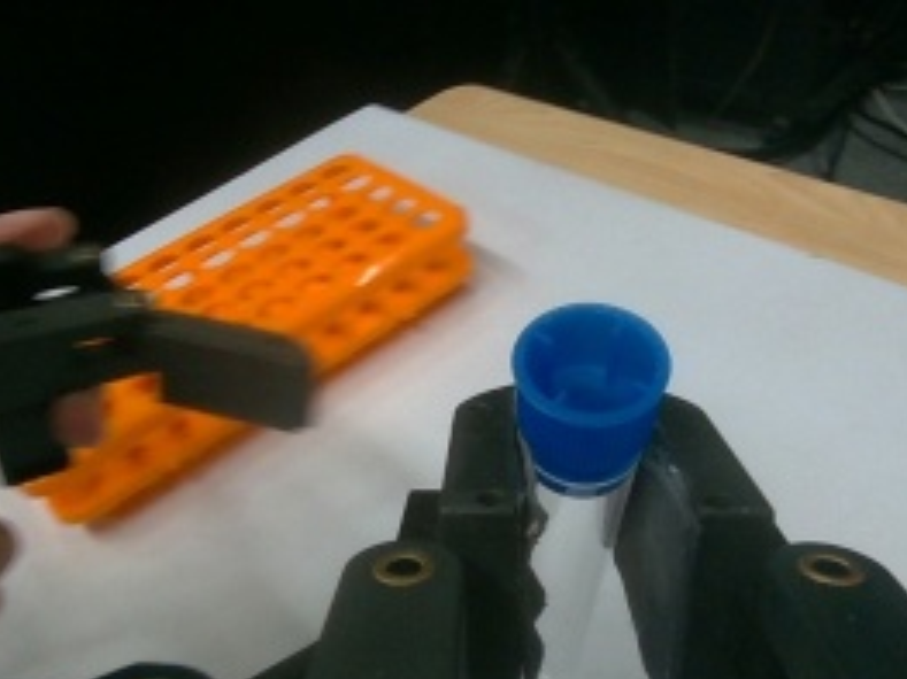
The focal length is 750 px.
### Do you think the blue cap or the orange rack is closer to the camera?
The blue cap

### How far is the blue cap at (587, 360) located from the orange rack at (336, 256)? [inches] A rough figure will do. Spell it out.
Twelve inches

